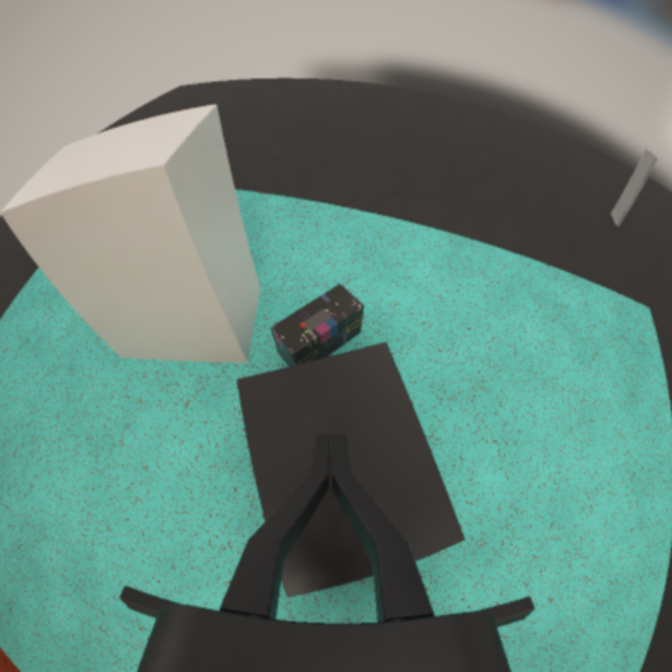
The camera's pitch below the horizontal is 58°.
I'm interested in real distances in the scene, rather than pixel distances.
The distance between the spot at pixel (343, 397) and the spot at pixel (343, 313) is 9 centimetres.
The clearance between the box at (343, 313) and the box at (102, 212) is 3 centimetres.
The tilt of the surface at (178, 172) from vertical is 0°.
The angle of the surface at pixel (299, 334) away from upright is 90°.
